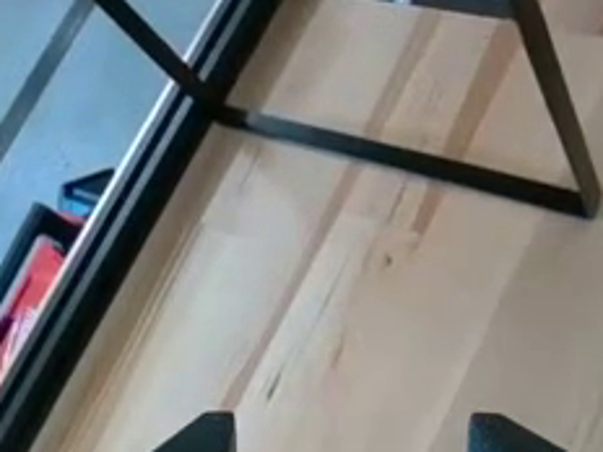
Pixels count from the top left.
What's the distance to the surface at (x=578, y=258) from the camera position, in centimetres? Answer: 33.8 centimetres, roughly.
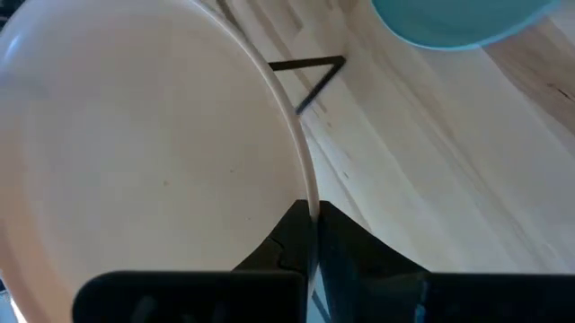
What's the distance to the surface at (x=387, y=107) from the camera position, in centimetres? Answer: 33.9 centimetres, roughly.
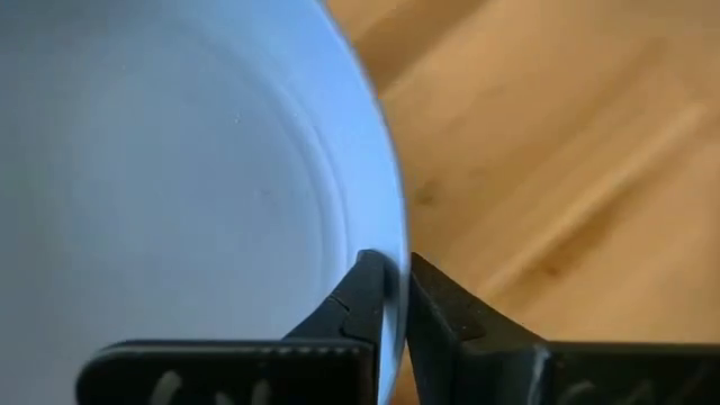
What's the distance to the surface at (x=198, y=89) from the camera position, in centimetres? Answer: 12.1 centimetres, roughly.
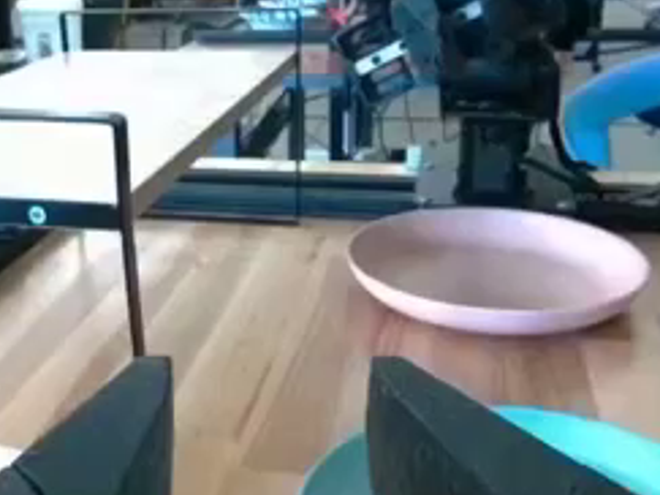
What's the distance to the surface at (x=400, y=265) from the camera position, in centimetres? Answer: 67.3 centimetres, roughly.
